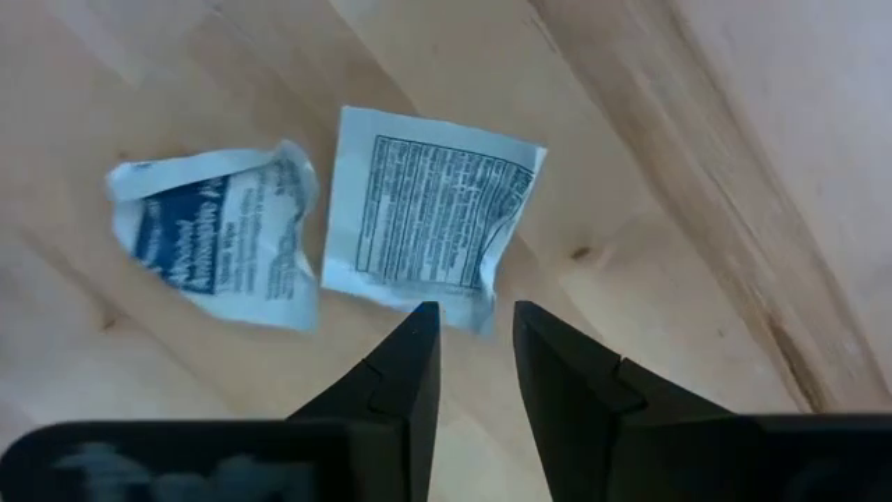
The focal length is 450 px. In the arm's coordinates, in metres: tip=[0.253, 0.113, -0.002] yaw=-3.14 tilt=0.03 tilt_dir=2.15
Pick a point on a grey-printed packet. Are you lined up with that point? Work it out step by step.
Grey-printed packet: pixel (467, 301)
Going straight down, the gripper lands at: (484, 306)
Offset right in the picture ≈ -0.004 m
Offset up in the picture ≈ 0.001 m
Picture right, in the arm's axes = (cos(yaw), sin(yaw)) = (cos(-3.14), sin(-3.14)) = (-1.000, -0.002)
Picture up, in the arm's axes = (-sin(yaw), cos(yaw)) = (0.002, -1.000)
Move = offset right × picture right + offset up × picture up = -0.004 × (-1.000, -0.002) + 0.001 × (0.002, -1.000) = (0.004, -0.001) m
Goal = tip + move = (0.253, 0.113) + (0.004, -0.001) = (0.257, 0.112) m
Length of the move = √(0.004² + (-0.001)²) = 0.004 m
Lined up (within 0.02 m)? 0.004 < 0.02, so yes
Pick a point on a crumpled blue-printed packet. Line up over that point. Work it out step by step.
Crumpled blue-printed packet: pixel (216, 239)
Going straight down, the gripper lands at: (484, 306)
Offset right in the picture ≈ -0.062 m
Offset up in the picture ≈ 0.021 m
Picture right, in the arm's axes = (cos(yaw), sin(yaw)) = (cos(-3.14), sin(-3.14)) = (-1.000, -0.002)
Picture up, in the arm's axes = (-sin(yaw), cos(yaw)) = (0.002, -1.000)
Move = offset right × picture right + offset up × picture up = -0.062 × (-1.000, -0.002) + 0.021 × (0.002, -1.000) = (0.062, -0.021) m
Goal = tip + move = (0.253, 0.113) + (0.062, -0.021) = (0.315, 0.092) m
Length of the move = √(0.062² + (-0.021)²) = 0.065 m
Lined up before the move (within 0.02 m)? 0.065 ≥ 0.02, so no
